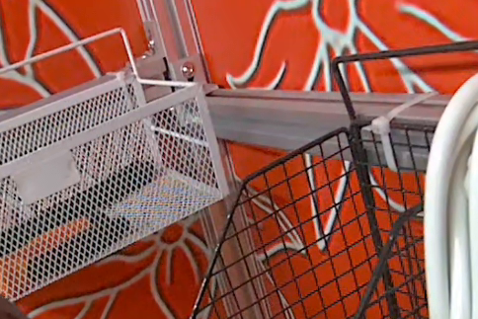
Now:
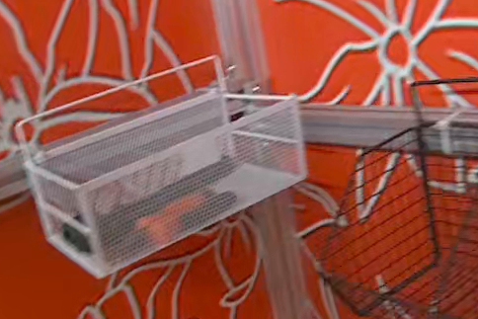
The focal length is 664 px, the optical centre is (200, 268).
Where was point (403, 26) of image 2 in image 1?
out of view
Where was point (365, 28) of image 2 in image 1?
out of view
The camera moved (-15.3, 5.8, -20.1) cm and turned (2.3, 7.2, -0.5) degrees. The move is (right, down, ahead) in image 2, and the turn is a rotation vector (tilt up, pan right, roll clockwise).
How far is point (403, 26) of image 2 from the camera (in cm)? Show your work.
In image 1: out of view, so can't triangulate
Depth ≈ 61.0 cm
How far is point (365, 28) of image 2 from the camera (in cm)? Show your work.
In image 1: out of view, so can't triangulate
Depth ≈ 64.7 cm
